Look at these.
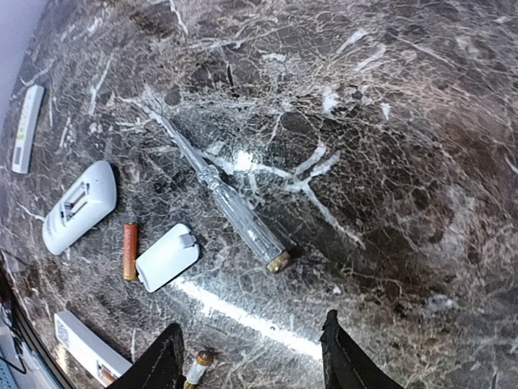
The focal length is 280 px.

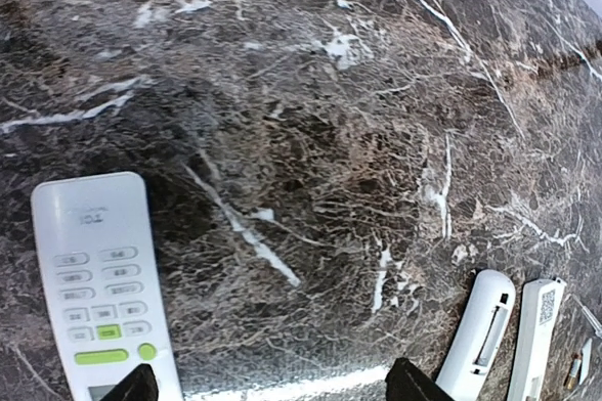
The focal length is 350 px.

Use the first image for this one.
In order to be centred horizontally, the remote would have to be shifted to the right.
